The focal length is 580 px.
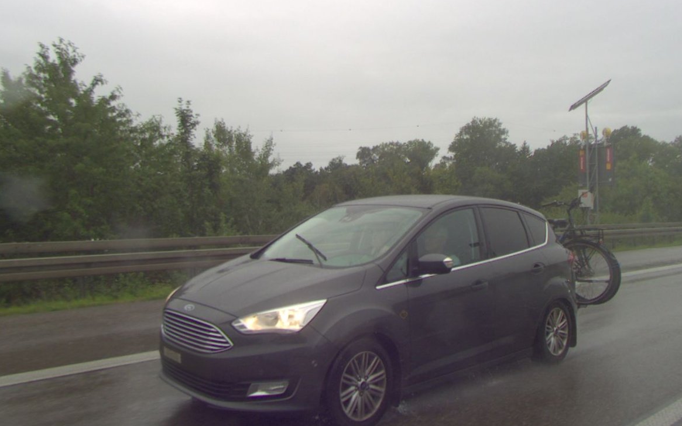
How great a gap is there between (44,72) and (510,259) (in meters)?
13.3

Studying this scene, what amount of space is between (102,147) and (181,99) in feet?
23.7

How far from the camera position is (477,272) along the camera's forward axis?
480cm

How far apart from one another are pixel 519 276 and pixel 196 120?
16.8m

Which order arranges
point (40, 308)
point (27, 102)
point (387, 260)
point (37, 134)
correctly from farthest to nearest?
point (27, 102) > point (37, 134) > point (40, 308) > point (387, 260)

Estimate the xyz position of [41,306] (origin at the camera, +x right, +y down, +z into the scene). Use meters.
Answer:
(-4.33, 1.31, 8.24)

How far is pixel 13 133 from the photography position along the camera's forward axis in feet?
48.3

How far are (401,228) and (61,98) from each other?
1048 cm

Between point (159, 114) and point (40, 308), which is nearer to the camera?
point (40, 308)

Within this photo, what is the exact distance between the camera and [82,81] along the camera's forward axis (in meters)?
13.2

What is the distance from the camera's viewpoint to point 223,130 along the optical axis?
25.9 metres

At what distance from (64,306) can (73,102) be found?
269 inches

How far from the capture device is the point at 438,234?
4.53m

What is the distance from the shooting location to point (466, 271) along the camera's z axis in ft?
15.3

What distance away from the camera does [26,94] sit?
14.0m

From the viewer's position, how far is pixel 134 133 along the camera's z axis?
690 inches

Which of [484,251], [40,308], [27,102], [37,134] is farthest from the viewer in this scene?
[27,102]

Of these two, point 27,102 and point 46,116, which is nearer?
point 46,116

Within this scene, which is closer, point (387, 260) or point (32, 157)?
point (387, 260)

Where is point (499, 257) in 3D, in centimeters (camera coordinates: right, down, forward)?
(135, 36, 504)

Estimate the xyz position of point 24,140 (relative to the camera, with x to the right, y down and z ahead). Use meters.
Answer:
(-7.00, -1.55, 12.52)

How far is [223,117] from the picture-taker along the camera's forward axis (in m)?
25.9

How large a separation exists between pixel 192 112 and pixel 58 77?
652cm
